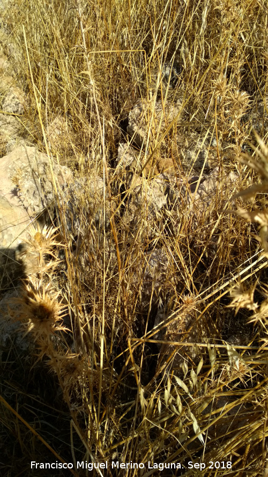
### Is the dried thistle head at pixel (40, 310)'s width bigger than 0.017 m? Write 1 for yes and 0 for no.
1

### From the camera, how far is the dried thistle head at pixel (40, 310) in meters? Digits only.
0.295

